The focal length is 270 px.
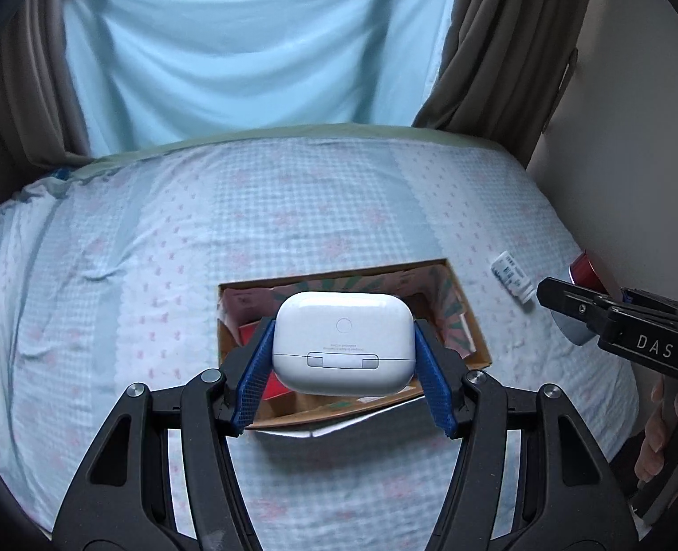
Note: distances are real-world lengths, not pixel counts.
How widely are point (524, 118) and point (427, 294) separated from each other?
0.837m

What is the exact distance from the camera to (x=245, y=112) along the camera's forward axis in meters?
0.766

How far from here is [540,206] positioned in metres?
0.684

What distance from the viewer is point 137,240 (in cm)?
46.5

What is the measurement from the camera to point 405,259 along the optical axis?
51.4 cm

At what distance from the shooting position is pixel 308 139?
2.164ft

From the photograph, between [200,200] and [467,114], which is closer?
[200,200]

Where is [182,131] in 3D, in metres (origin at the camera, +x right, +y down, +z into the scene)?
(-0.555, -0.495, 0.751)

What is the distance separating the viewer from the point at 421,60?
27.28 inches

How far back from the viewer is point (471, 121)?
719mm

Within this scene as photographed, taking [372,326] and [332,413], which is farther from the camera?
[332,413]

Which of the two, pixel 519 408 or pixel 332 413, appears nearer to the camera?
pixel 519 408

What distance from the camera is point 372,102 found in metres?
0.827

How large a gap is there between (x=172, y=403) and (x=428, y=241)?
1.811 feet

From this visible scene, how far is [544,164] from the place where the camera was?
2.517ft

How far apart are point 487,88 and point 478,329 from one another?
74.0 centimetres

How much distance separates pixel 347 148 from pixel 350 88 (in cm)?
31.8

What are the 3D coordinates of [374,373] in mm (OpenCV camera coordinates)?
(14, 41, 108)

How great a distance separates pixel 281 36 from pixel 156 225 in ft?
2.118

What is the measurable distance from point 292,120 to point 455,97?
1.804ft

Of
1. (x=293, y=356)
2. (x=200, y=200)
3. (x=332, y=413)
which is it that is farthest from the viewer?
(x=200, y=200)

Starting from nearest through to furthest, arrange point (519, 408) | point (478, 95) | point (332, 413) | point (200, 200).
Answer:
point (519, 408), point (332, 413), point (200, 200), point (478, 95)

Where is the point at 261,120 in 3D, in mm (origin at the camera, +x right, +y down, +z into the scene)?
(-269, -526, 805)
